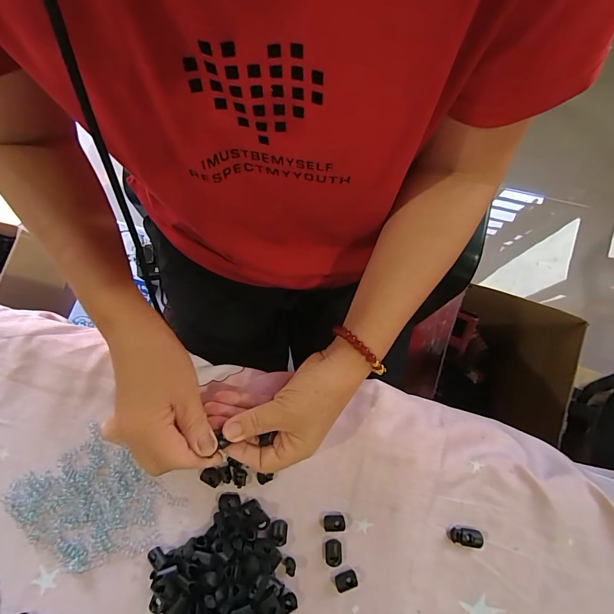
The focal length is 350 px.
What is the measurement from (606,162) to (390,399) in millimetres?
1309

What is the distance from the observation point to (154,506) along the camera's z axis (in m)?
0.329

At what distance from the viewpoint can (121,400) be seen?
10.18 inches

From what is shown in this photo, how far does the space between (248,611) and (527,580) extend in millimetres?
266

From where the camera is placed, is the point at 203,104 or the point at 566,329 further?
the point at 566,329

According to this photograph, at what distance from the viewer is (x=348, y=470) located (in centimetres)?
33.4

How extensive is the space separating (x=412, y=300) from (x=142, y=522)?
0.333 m

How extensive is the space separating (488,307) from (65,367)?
72.2cm

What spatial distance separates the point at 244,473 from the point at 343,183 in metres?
0.282

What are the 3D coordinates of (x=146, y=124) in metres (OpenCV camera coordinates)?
(-0.101, -0.115, 0.220)

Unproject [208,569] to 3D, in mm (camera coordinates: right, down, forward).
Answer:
(-88, 235, 299)

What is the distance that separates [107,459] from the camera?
33.7 cm

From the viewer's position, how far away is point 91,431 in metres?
0.342

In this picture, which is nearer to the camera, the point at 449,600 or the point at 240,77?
the point at 240,77

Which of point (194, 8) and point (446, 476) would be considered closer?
point (194, 8)

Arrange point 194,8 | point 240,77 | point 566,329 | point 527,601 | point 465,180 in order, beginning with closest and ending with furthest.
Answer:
point 194,8 < point 240,77 < point 465,180 < point 527,601 < point 566,329

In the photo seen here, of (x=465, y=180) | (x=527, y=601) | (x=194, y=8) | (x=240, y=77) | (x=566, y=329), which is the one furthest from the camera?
(x=566, y=329)

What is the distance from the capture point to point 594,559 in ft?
1.095

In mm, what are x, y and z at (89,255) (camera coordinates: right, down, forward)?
(-176, -41, 277)

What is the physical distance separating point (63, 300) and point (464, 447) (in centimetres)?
86.7

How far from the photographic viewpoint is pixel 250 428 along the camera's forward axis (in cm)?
29.4

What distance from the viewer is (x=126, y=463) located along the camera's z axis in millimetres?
337

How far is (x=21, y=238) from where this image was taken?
29.65 inches
